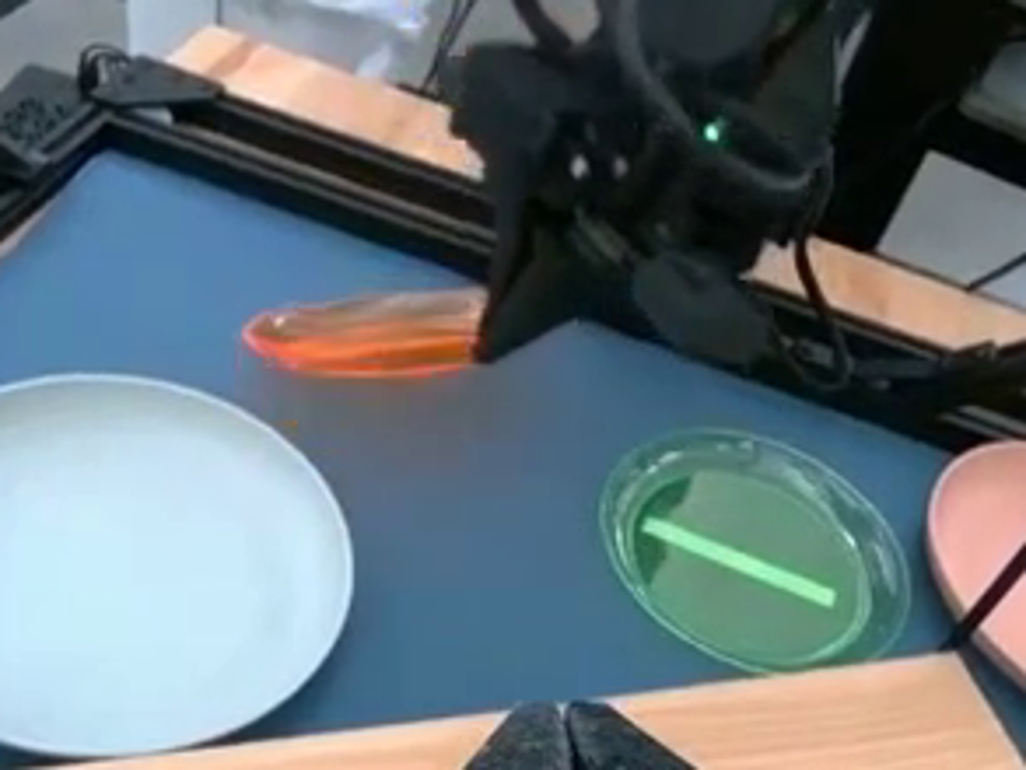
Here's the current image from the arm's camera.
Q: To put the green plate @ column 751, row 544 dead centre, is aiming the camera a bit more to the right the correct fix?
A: Yes
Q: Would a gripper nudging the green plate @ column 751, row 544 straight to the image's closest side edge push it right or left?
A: Right
